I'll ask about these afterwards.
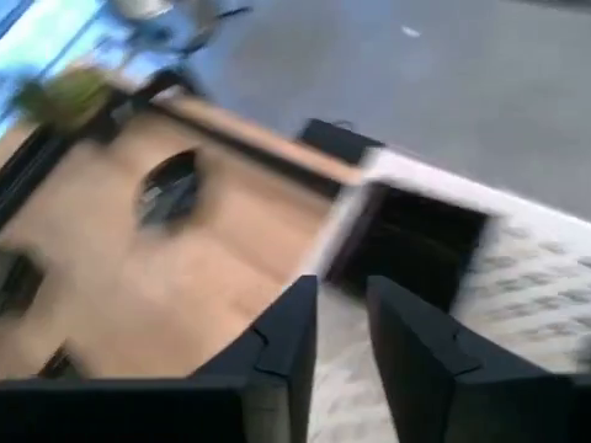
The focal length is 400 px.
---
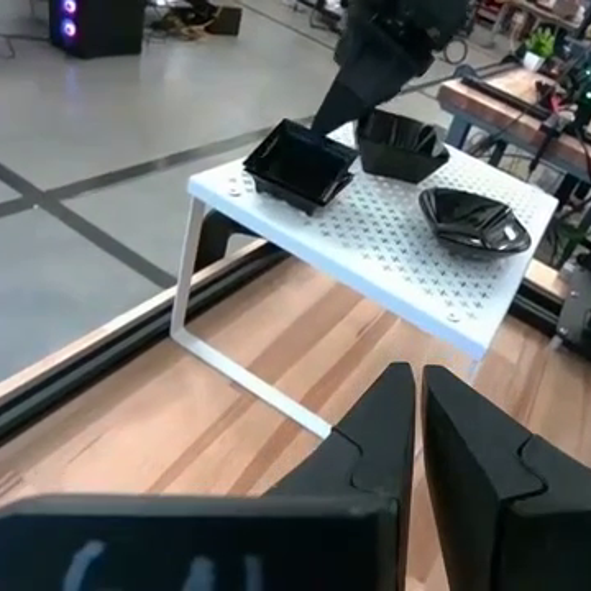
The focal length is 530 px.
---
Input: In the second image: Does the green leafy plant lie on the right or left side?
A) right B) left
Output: A)
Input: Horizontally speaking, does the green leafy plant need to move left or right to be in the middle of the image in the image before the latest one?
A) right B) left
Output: A)
